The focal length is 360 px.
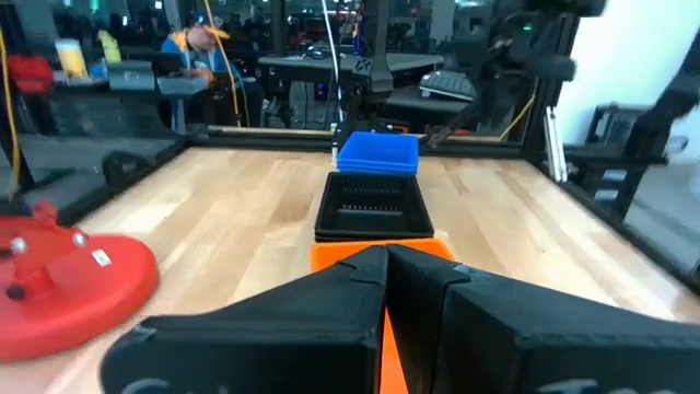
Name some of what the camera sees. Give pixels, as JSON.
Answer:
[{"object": "orange basket", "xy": [328, 255]}]

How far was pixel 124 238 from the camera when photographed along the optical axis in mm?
405

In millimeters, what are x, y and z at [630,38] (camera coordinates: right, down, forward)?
(2301, -1341, 2903)

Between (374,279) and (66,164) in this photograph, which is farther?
(66,164)

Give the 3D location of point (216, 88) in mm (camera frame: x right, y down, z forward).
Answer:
(-933, -764, 2396)

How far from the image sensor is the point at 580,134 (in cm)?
334.1

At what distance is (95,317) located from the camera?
1.001 feet

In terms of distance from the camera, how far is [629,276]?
41.3cm

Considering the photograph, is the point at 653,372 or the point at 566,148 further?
the point at 566,148

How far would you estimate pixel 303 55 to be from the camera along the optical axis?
127.5 centimetres

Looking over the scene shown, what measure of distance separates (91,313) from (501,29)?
554 mm

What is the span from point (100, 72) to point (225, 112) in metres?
0.787

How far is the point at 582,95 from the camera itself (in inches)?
126.06

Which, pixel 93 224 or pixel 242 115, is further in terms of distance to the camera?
pixel 242 115

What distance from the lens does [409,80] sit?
1.277 m

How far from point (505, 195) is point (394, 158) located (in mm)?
209

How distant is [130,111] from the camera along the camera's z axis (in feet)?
11.025

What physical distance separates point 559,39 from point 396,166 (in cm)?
42.3
